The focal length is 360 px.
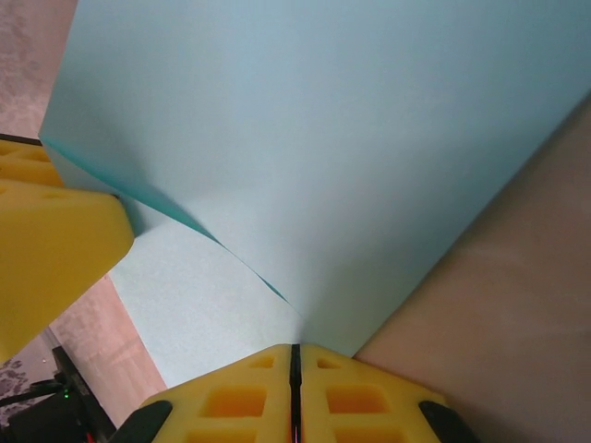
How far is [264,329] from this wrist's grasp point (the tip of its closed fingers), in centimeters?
1.2

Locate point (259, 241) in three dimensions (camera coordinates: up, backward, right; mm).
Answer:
(-4, -86, -8)

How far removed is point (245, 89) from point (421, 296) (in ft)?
0.171

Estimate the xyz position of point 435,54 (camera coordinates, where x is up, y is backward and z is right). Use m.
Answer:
(0.024, -0.051, 0.020)

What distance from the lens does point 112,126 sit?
0.098 m

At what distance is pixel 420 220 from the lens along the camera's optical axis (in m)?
0.061

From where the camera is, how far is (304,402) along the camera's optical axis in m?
0.063

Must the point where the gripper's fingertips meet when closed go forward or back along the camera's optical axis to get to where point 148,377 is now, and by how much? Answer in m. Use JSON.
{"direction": "forward", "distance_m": 0.114}

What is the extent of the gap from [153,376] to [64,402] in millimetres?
259

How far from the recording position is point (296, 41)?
0.063 meters

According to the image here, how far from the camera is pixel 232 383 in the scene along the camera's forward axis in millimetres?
70

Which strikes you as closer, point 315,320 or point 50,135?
point 315,320

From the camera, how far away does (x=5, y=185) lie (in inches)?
3.23

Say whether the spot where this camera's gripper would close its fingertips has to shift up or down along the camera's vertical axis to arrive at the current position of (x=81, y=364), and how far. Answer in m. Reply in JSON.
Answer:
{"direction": "down", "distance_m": 0.109}

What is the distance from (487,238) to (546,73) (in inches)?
0.91

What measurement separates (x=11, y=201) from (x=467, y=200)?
0.086m

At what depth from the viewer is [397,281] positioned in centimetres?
6.8

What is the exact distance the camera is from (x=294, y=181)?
0.243 ft

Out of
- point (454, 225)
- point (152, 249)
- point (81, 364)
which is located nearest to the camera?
point (454, 225)

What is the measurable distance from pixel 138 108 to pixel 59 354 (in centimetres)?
47.0

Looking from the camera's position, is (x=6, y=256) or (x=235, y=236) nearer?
(x=6, y=256)

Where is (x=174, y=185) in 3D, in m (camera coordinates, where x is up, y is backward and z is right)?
(0.010, -0.093, -0.031)

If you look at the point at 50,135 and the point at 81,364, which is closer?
the point at 50,135

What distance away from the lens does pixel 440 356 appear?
2.59 inches

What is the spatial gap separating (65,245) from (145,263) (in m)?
0.041

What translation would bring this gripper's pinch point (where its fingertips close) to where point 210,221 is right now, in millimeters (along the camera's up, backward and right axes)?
(36, 0, -23)

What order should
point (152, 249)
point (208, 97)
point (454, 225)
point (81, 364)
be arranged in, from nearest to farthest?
1. point (454, 225)
2. point (208, 97)
3. point (152, 249)
4. point (81, 364)
